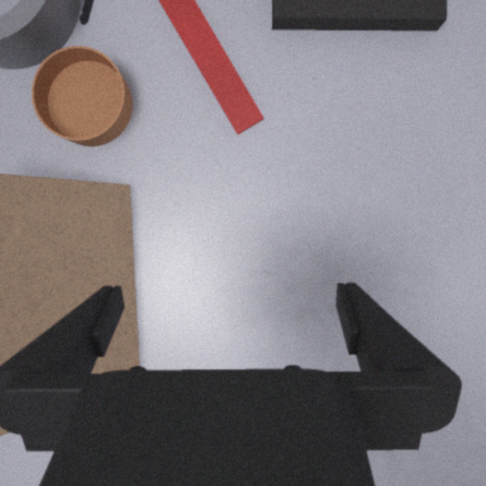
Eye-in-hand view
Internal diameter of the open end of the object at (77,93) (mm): 63 millimeters
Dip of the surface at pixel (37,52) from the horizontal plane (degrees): 90 deg
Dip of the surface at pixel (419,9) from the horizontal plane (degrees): 0 deg
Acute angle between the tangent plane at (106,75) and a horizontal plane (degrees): 0 deg
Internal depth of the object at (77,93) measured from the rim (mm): 21 millimeters
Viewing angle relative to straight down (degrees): 2 deg
